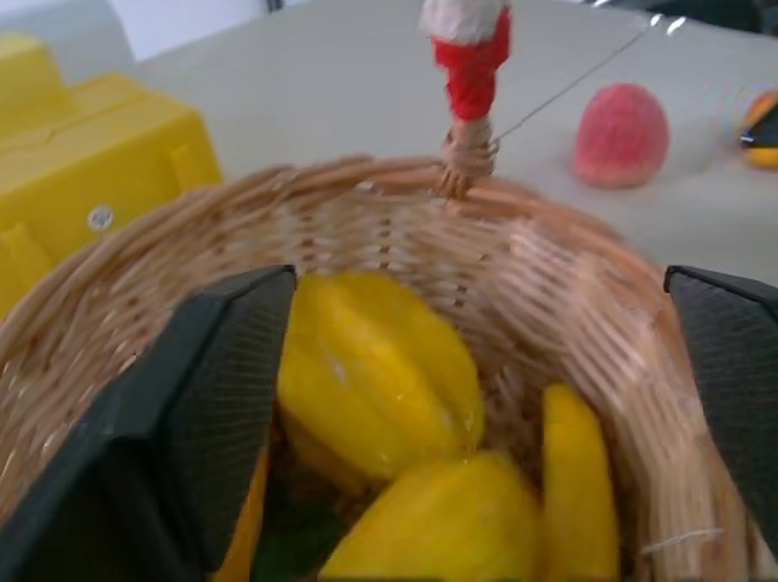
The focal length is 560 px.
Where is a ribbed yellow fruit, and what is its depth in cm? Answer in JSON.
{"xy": [383, 377], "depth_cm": 18.6}
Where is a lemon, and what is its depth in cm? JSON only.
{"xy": [431, 526], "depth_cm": 15.0}
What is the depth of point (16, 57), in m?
0.340
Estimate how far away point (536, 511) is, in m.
0.166
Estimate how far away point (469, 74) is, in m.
0.167
